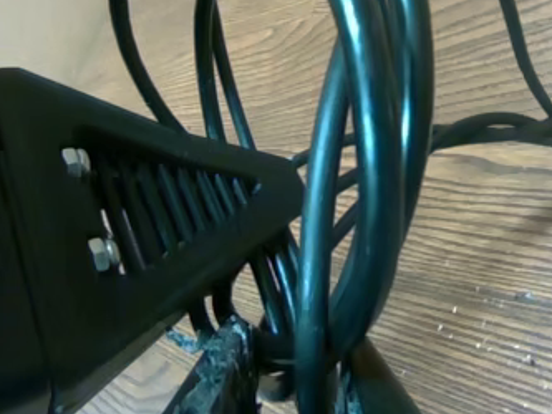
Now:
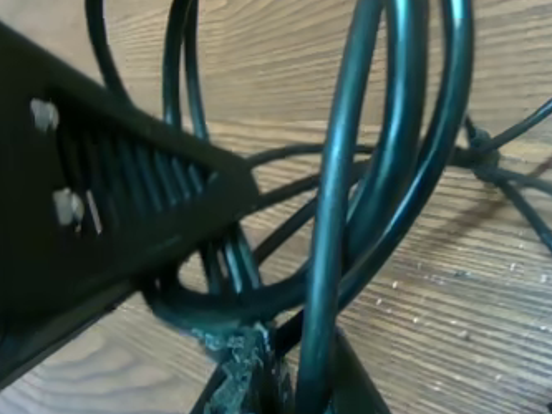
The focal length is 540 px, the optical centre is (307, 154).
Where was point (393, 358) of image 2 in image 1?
[458, 385]
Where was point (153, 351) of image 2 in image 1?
hidden
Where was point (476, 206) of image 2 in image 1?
[531, 223]
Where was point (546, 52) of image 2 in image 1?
out of view
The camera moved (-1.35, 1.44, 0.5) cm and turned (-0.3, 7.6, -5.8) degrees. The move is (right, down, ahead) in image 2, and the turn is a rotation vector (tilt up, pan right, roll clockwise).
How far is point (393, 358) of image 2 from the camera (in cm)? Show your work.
Match in image 1: (458, 385)
Lens distortion: small
With the camera's turn undone = (458, 385) rotated by (0.3, -7.6, 5.8) degrees = (360, 386)
Shift in x = 360 - 393 = -33 px
Pixels from centre = 360 - 307 = 53 px
Depth = (focal length × move right - pixels from centre × move ahead) / shift = (540 × (-1.35) - 53 × 0.5) / (-33) = (-729 - 26.5) / (-33) = -755.5 / (-33) = 22.9 cm
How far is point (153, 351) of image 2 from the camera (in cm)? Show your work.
Match in image 1: hidden, so can't triangulate
Depth by eye ≈ 31.0 cm
